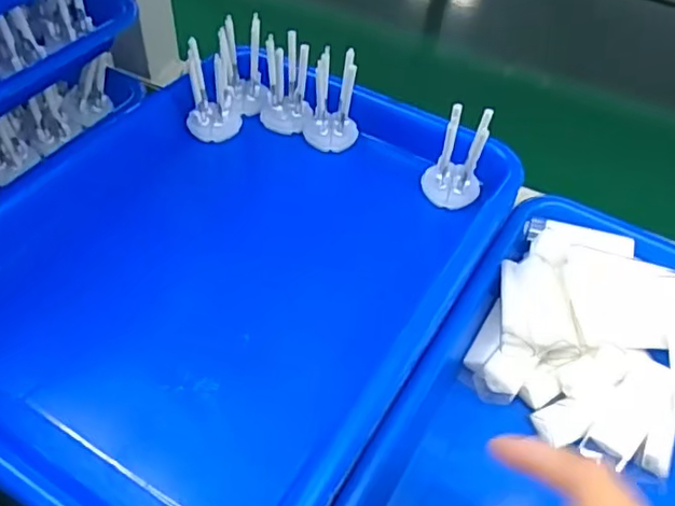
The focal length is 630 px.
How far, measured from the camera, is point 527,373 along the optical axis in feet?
1.151

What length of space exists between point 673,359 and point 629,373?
0.024 m

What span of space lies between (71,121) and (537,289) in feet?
1.140

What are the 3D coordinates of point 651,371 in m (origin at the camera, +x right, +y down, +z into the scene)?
(0.172, 0.065, 0.346)

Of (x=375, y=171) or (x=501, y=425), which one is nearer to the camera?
(x=501, y=425)

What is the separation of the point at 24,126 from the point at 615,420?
436mm

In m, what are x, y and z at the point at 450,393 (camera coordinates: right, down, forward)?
(0.062, 0.077, 0.347)

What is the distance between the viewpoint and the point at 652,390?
341mm

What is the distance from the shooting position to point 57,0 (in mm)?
401

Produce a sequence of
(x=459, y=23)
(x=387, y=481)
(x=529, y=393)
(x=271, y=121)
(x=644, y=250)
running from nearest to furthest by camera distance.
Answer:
1. (x=387, y=481)
2. (x=529, y=393)
3. (x=644, y=250)
4. (x=271, y=121)
5. (x=459, y=23)

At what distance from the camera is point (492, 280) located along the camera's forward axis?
1.254ft

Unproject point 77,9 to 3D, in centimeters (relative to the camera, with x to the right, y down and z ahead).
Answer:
(-17.2, -16.1, 41.6)

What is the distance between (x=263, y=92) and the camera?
1.503 feet

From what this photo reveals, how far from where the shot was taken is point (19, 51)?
0.392 m

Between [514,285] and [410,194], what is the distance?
97mm

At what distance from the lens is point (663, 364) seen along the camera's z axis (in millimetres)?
346

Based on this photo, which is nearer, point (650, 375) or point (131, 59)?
point (650, 375)

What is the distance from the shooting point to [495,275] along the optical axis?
38.4 cm

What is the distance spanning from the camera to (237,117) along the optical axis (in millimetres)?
453

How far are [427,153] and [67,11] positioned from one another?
25.5 centimetres

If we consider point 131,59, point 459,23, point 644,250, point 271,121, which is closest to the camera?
point 644,250

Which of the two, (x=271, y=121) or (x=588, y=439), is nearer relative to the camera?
(x=588, y=439)
